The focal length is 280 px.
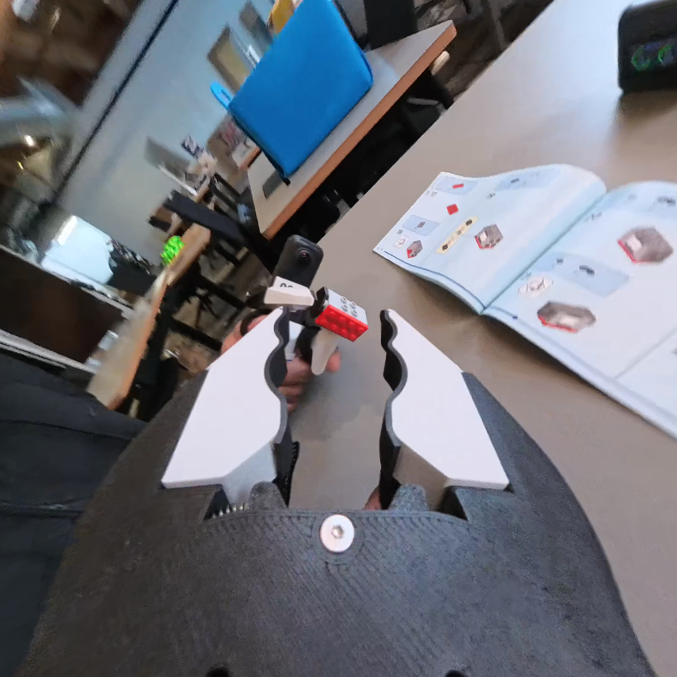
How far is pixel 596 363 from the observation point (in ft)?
0.549

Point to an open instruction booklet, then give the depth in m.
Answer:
(531, 256), 0.223 m

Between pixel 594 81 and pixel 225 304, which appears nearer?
pixel 594 81

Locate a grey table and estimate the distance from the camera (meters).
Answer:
(513, 110), 0.333 meters

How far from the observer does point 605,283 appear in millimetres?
177

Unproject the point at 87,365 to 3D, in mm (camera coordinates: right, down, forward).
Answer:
(-1825, 199, 2064)

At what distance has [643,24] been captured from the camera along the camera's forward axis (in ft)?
0.680

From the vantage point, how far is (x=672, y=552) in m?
0.123

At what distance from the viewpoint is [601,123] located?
249 mm

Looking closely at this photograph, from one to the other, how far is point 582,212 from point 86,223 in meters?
6.733

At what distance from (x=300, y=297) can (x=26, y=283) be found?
7.881 ft

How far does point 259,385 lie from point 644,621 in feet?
0.619

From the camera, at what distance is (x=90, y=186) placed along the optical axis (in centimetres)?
480.1

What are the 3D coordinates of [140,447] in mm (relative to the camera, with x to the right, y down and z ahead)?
(-47, 26, 68)

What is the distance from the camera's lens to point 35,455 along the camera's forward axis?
247 mm

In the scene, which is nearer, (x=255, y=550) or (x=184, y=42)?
(x=255, y=550)

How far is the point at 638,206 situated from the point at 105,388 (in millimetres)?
1859

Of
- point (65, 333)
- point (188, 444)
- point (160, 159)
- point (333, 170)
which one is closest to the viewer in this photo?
point (188, 444)

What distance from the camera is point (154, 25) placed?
14.346 ft

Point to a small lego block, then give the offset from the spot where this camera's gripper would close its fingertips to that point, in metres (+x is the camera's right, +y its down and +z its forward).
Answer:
[342, 315], offset (0.004, 0.000, 0.026)
